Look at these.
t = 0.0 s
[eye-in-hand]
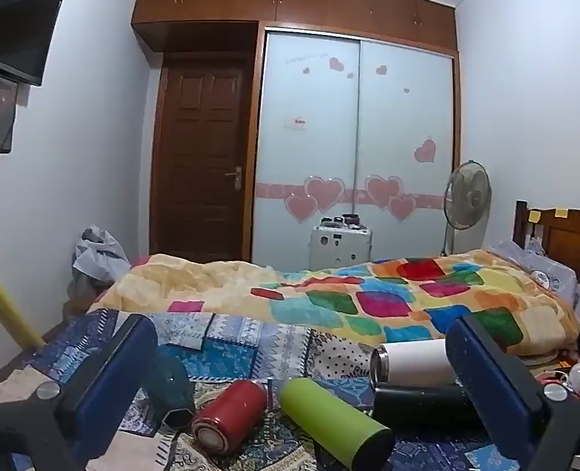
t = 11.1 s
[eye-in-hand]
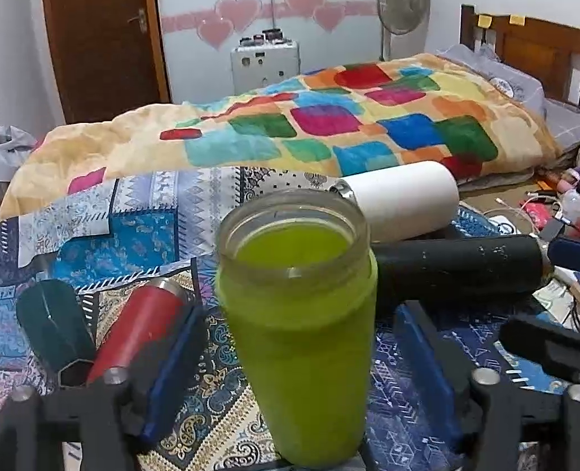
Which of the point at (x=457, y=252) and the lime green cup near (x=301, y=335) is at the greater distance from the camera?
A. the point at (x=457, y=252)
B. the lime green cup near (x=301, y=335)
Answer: A
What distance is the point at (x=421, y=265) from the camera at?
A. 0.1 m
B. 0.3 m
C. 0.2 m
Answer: B
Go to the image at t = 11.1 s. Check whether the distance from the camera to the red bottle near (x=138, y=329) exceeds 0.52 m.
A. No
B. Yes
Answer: A
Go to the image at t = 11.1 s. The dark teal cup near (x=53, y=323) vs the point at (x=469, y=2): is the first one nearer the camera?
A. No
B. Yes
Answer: B
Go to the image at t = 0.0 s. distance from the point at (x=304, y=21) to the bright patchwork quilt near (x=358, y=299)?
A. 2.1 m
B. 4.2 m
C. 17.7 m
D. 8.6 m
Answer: A
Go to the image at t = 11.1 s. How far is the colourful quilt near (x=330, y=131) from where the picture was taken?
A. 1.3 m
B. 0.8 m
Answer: B
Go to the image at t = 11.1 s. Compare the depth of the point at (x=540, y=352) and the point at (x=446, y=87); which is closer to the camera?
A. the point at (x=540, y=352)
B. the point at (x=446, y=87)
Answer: A
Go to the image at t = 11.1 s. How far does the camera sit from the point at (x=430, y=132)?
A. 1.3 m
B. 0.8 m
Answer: B
